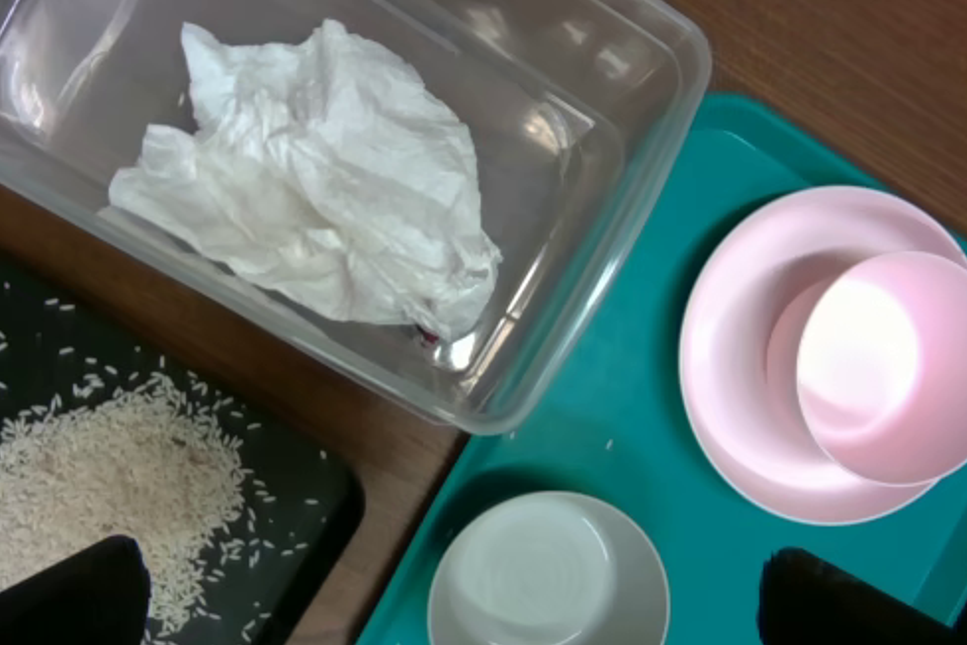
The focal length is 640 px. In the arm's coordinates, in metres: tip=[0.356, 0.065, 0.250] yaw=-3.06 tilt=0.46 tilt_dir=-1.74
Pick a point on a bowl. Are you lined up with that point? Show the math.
Bowl: pixel (548, 598)
Going straight down, the gripper lands at: (396, 401)
Error right in the picture ≈ 0.084 m
Error up in the picture ≈ -0.110 m
Picture right, in the arm's axes = (cos(yaw), sin(yaw)) = (cos(-3.06), sin(-3.06)) = (-0.997, -0.082)
Picture up, in the arm's axes = (-sin(yaw), cos(yaw)) = (0.082, -0.997)
Move = error right × picture right + error up × picture up = 0.084 × (-0.997, -0.082) + (-0.110) × (0.082, -0.997) = (-0.093, 0.103) m
Goal = tip + move = (0.356, 0.065) + (-0.093, 0.103) = (0.263, 0.168) m
Distance to move = √((-0.093)² + 0.103²) = 0.139 m
Lined up (within 0.02 m)? 0.139 ≥ 0.02, so no
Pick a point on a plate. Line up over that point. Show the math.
Plate: pixel (821, 228)
Going straight down, the gripper lands at: (396, 401)
Error right in the picture ≈ 0.236 m
Error up in the picture ≈ 0.098 m
Picture right, in the arm's axes = (cos(yaw), sin(yaw)) = (cos(-3.06), sin(-3.06)) = (-0.997, -0.082)
Picture up, in the arm's axes = (-sin(yaw), cos(yaw)) = (0.082, -0.997)
Move = error right × picture right + error up × picture up = 0.236 × (-0.997, -0.082) + 0.098 × (0.082, -0.997) = (-0.227, -0.117) m
Goal = tip + move = (0.356, 0.065) + (-0.227, -0.117) = (0.129, -0.052) m
Distance to move = √((-0.227)² + (-0.117)²) = 0.255 m
Already lined up (within 0.02 m)? 0.255 ≥ 0.02, so no
